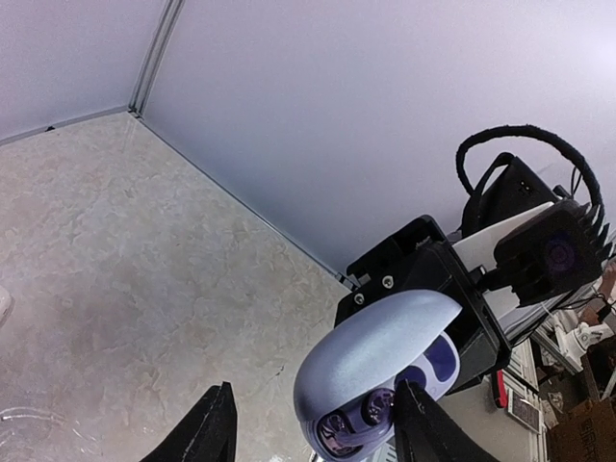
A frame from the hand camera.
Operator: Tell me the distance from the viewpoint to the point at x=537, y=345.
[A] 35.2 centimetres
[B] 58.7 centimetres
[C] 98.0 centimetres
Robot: [C] 98.0 centimetres
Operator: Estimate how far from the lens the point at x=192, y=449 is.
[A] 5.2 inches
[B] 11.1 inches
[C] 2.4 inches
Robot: [C] 2.4 inches
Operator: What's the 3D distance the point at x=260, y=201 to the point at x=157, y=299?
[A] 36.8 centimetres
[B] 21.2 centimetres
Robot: [A] 36.8 centimetres
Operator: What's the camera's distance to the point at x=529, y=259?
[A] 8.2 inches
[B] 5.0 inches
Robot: [B] 5.0 inches
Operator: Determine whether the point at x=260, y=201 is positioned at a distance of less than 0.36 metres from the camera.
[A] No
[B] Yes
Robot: [A] No
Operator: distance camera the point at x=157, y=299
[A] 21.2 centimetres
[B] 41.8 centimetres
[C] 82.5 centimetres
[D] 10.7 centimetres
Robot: [B] 41.8 centimetres
